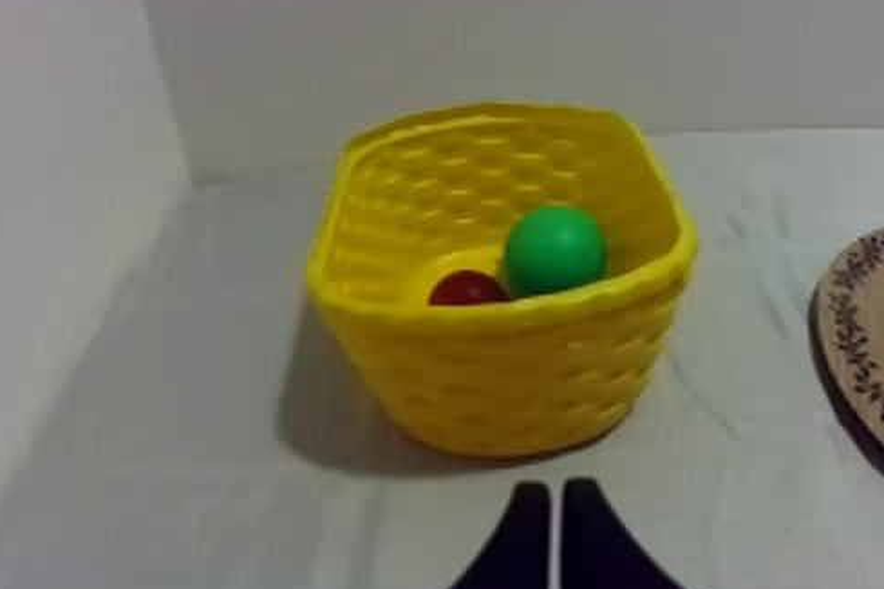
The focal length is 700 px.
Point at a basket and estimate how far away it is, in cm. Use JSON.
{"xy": [501, 322], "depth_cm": 28.2}
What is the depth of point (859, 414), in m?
0.34
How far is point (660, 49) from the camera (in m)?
0.60
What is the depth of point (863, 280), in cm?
42.7
